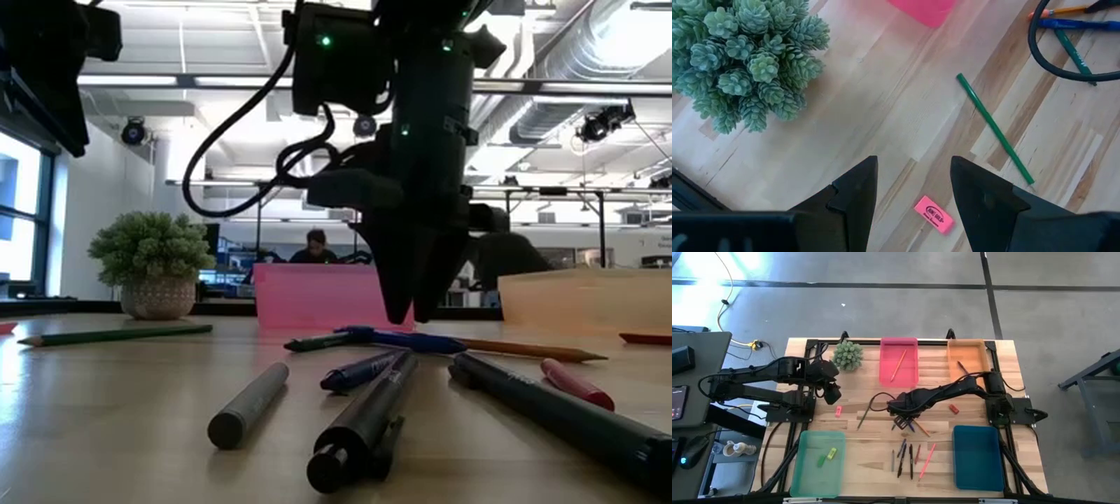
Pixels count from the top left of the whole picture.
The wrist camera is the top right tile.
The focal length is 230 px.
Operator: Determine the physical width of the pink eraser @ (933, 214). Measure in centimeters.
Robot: 2.1 cm
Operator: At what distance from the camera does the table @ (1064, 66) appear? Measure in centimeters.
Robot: 29.7 cm
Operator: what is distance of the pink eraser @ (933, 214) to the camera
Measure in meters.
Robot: 0.266 m
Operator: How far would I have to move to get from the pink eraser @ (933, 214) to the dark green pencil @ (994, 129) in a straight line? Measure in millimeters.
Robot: 128 mm
